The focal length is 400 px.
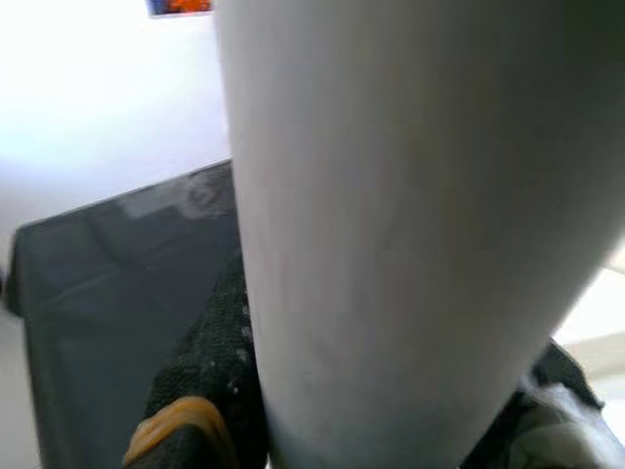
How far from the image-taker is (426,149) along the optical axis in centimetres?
4.3

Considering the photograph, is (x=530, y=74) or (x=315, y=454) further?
(x=315, y=454)

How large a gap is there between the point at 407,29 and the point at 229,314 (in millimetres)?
48

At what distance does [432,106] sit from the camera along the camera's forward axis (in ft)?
0.14

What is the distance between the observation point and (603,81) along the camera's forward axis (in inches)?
1.55

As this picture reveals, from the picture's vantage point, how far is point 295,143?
48 millimetres

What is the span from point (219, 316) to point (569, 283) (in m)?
0.05

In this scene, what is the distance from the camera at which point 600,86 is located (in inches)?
1.55

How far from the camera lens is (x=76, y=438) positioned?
0.19 meters

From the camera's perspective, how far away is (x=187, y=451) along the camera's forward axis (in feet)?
0.18

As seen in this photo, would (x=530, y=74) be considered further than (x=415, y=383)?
No

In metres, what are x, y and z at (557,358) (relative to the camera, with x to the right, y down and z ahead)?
(0.043, 0.022, 0.068)

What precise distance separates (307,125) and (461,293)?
0.097ft

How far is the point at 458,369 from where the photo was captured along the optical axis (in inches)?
2.38

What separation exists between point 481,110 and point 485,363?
40 mm

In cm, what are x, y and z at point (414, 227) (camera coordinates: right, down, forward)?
(1.3, 0.0, 4.8)

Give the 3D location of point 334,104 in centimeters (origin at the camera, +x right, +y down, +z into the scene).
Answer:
(0.3, -1.4, 4.4)

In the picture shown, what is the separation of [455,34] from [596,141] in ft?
0.06

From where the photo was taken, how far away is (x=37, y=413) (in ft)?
0.69

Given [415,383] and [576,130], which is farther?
[415,383]

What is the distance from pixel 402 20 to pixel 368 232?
0.02m
